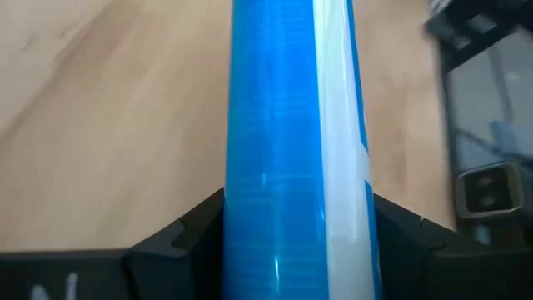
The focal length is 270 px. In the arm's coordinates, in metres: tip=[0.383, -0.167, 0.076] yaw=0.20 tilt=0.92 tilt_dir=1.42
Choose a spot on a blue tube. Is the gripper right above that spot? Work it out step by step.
Blue tube: pixel (296, 208)
Going straight down, the gripper lands at: (293, 199)
Error right in the picture ≈ -0.019 m
Error up in the picture ≈ -0.015 m
Picture right, in the arm's axes = (cos(yaw), sin(yaw)) = (cos(0.20), sin(0.20)) = (0.980, 0.199)
Picture up, in the arm's axes = (-sin(yaw), cos(yaw)) = (-0.199, 0.980)
Move = error right × picture right + error up × picture up = -0.019 × (0.980, 0.199) + (-0.015) × (-0.199, 0.980) = (-0.016, -0.018) m
New position = tip + move = (0.383, -0.167) + (-0.016, -0.018) = (0.367, -0.185) m
Length of the move = √((-0.016)² + (-0.018)²) = 0.024 m
Lined up (within 0.02 m)? 0.024 ≥ 0.02, so no
